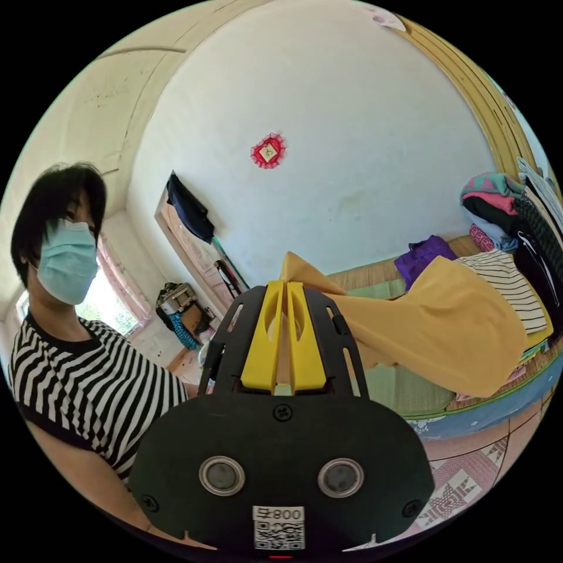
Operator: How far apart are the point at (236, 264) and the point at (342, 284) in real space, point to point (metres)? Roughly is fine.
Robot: My estimate is 1.24 m.
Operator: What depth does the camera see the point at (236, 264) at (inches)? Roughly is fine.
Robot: Roughly 74 in.
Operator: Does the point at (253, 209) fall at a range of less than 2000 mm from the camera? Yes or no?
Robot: Yes
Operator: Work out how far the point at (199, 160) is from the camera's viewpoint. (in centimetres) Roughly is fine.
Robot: Close to 120 cm.
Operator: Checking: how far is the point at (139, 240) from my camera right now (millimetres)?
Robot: Its depth is about 2714 mm.
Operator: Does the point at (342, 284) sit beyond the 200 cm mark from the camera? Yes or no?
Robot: No
